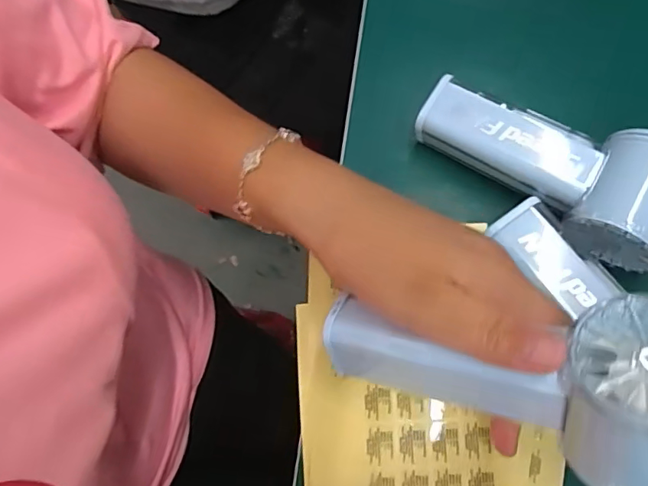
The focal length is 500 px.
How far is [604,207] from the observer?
9.13 inches

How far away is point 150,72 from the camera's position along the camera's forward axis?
0.31 m

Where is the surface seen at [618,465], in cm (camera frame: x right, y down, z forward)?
(10.5, 7.9, 16.7)

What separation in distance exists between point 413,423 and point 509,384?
3.62 inches

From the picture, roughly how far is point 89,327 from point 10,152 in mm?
80

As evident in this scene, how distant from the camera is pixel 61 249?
8.92 inches

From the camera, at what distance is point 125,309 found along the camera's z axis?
10.14 inches

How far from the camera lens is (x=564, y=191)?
25.0 centimetres

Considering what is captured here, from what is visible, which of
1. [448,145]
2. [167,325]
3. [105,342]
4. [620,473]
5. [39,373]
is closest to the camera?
[620,473]

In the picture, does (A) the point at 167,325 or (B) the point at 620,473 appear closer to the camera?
(B) the point at 620,473

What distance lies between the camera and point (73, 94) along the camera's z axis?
0.960 feet

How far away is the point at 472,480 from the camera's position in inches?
9.78

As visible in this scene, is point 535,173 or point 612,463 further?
point 535,173

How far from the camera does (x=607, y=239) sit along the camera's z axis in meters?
0.25

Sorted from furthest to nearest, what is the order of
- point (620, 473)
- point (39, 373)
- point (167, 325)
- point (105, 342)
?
point (167, 325) → point (105, 342) → point (39, 373) → point (620, 473)

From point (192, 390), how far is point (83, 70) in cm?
24.6

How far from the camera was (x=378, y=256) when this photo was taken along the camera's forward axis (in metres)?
0.19

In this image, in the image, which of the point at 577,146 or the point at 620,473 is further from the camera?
the point at 577,146

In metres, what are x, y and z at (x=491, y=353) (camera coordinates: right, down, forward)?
(0.059, 0.039, 0.171)

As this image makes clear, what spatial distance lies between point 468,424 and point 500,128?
0.16 meters

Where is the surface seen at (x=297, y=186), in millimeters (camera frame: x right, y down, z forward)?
(-10, -25, 220)

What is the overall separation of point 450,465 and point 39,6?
30.9cm

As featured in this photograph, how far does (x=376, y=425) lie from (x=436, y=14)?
1.026 feet
